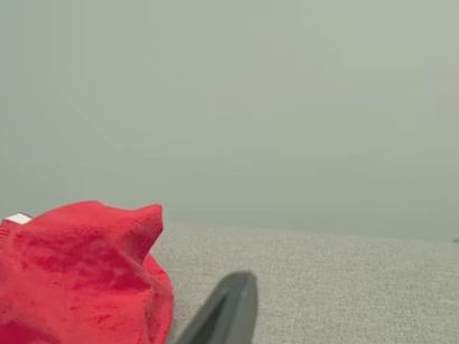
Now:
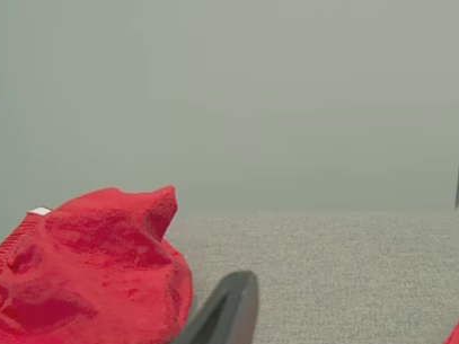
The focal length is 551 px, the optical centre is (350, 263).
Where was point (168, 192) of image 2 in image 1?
[154, 210]
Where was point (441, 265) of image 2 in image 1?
[441, 308]
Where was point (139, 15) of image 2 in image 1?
[152, 13]
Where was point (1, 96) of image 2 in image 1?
[5, 84]
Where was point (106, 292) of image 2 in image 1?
[74, 318]
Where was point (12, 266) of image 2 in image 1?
out of view
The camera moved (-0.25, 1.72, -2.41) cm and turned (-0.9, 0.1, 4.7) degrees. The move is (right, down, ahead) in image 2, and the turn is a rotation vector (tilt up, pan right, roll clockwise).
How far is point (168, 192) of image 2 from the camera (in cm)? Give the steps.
In image 1: (154, 210)
Lens distortion: small
Corrected for the turn = (154, 210) rotated by (0.9, -0.1, -4.7) degrees = (149, 218)
Disparity in y = 218 - 192 = 26 px
Pixels from centre = 218 - 263 = -45 px
Depth = (focal length · move down - pixels from centre · move ahead) / disparity = (551 · 1.72 - (-45) · (-2.41)) / 26 = (947.72 - 108.45) / 26 = 839.27 / 26 = 32.3 cm
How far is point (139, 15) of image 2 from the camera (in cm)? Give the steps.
In image 1: (152, 13)
Lens distortion: small
Corrected for the turn = (152, 13) rotated by (0.9, -0.1, -4.7) degrees = (129, 20)
Disparity in x = 129 - 139 = -10 px
Pixels from centre = 129 - 350 = -221 px
Depth = (focal length · move right - pixels from centre · move ahead) / disparity = (551 · (-0.25) - (-221) · (-2.41)) / (-10) = (-137.75 - 532.61) / (-10) = -670.36 / (-10) = 67.0 cm
